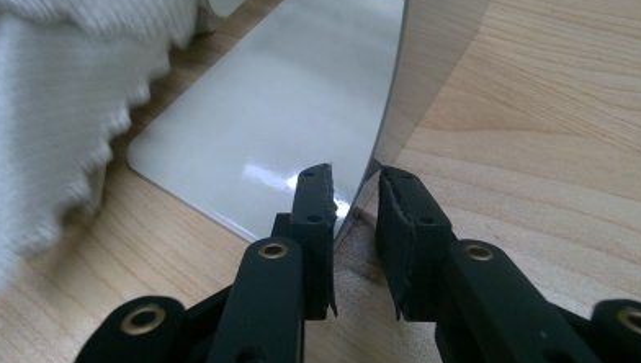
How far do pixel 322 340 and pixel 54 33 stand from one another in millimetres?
122

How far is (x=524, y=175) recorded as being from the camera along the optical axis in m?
0.120

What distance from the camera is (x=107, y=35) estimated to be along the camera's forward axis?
0.393ft

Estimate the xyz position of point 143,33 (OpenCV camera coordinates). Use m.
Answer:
(-0.063, -0.053, 0.127)

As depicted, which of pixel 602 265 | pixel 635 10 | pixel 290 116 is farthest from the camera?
pixel 635 10

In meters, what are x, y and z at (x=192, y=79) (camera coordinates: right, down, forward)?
(-0.054, -0.043, 0.150)

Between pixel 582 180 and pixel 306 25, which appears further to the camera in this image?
pixel 306 25

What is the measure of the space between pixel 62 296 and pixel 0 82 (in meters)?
0.063

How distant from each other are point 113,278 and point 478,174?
0.122 meters

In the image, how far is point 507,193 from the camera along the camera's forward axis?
117 millimetres

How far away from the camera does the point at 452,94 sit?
141 mm

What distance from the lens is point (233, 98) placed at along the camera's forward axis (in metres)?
0.143

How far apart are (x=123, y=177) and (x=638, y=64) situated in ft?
0.687

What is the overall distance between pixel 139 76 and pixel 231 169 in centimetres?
5.2

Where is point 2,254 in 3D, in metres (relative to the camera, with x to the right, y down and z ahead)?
(-0.091, 0.021, 0.103)

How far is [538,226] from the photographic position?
0.363 ft

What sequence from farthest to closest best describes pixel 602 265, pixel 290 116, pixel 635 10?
pixel 635 10
pixel 290 116
pixel 602 265

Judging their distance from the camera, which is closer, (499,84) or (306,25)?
(499,84)

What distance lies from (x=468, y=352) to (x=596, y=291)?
0.067 meters

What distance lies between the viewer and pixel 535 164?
0.123m

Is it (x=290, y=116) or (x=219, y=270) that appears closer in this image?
(x=219, y=270)

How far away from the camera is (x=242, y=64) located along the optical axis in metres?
0.153

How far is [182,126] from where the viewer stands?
13.7 centimetres
